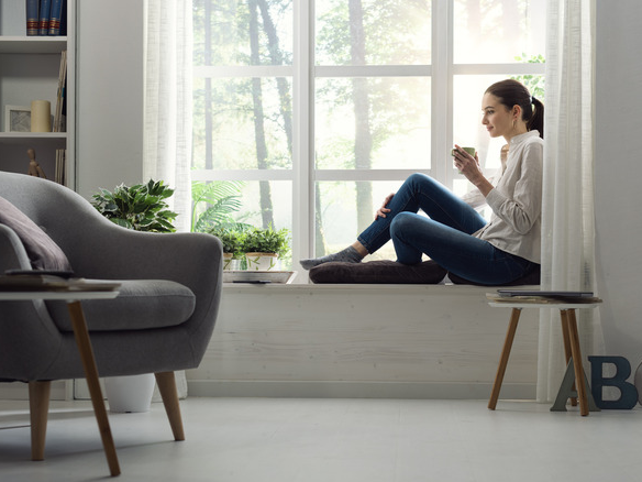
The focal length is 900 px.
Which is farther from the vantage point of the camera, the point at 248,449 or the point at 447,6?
the point at 447,6

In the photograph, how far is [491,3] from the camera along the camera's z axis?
13.8 ft

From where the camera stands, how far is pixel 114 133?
12.4ft

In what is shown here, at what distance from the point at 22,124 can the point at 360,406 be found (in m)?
1.92

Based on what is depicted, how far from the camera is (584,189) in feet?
11.7

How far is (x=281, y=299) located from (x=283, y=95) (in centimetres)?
110

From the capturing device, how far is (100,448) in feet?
8.21

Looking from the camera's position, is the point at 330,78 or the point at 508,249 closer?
the point at 508,249

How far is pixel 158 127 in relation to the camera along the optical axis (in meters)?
3.77

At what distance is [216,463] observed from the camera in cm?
225

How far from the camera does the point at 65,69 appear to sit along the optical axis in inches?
151

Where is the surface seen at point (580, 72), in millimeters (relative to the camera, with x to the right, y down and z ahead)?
(1016, -659, 3501)

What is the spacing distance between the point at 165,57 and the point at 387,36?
1.08 metres

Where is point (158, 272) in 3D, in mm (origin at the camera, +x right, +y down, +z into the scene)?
(-489, 95, 2747)

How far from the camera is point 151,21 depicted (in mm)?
3803

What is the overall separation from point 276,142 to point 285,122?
103mm

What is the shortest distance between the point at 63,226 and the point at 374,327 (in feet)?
4.31

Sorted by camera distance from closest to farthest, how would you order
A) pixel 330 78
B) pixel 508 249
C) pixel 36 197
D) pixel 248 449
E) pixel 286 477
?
pixel 286 477
pixel 248 449
pixel 36 197
pixel 508 249
pixel 330 78

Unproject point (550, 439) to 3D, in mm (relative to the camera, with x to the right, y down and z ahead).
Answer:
(672, 582, 2630)

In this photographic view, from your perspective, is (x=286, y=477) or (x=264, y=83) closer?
(x=286, y=477)

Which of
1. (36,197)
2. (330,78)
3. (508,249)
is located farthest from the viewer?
(330,78)

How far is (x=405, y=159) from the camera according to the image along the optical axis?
422cm

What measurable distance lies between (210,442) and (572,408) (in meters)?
1.47
